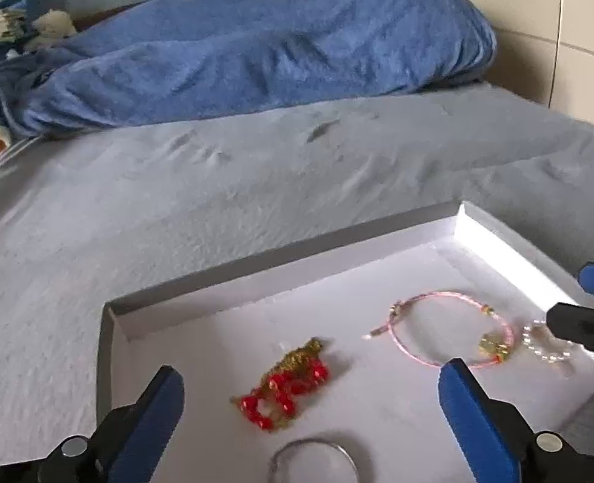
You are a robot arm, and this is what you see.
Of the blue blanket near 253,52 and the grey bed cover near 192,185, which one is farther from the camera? The blue blanket is the farther one.
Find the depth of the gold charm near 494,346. Somewhere near 20.7 cm.
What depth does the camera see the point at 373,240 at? The point at 373,240 sits about 28.1 cm away.
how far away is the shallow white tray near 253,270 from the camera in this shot Estimated at 25.3 cm.
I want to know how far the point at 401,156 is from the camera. 48.5 cm or so.
